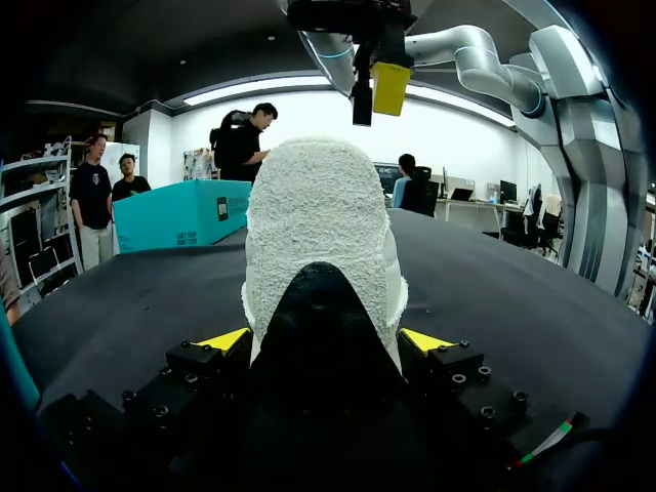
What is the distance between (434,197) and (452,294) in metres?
2.330

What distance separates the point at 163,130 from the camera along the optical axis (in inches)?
97.83

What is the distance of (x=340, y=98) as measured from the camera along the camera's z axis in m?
2.750

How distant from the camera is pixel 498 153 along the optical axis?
9.665ft

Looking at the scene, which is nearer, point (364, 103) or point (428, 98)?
point (364, 103)

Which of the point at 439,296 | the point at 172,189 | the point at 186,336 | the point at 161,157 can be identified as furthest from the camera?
the point at 161,157

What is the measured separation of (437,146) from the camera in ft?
9.668

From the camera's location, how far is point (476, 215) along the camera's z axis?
3171mm

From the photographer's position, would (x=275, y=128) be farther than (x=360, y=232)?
Yes

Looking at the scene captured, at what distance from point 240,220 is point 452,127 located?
393.1 centimetres

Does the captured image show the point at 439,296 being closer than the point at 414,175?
Yes

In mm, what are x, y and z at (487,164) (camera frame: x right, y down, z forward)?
(3039, -1640, 3010)

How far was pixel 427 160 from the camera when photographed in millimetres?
3012

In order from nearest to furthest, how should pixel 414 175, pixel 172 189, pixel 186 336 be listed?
1. pixel 186 336
2. pixel 172 189
3. pixel 414 175

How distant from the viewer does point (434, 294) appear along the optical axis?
193 mm

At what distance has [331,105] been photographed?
2776 millimetres

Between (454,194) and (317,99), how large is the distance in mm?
2528

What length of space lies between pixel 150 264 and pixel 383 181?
306.4 cm

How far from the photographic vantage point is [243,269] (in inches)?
10.90

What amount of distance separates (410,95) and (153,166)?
4303 mm

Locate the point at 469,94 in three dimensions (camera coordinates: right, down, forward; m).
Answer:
(2.415, -2.635, 2.303)

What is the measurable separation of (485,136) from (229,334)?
4719 mm

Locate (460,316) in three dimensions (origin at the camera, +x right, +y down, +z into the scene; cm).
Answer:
(11.4, 5.5, 15.3)
